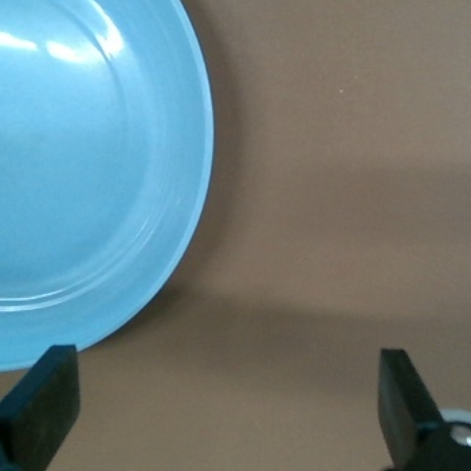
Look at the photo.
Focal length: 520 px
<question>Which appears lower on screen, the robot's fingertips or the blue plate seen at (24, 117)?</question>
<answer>the robot's fingertips</answer>
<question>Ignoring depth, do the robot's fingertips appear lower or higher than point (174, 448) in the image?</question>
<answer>higher</answer>
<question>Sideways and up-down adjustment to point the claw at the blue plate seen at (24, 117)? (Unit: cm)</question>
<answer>9.0 cm left; 7.6 cm up</answer>
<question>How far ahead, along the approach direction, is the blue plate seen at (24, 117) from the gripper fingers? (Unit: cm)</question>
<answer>6.1 cm</answer>
